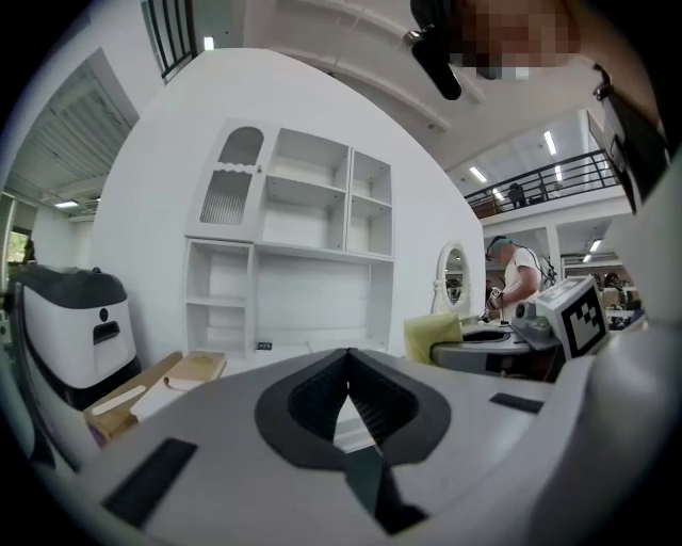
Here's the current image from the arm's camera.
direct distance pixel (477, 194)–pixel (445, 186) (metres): 3.5
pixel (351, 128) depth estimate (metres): 1.1
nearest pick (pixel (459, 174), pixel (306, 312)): pixel (306, 312)
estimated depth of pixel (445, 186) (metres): 1.6
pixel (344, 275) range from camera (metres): 1.0
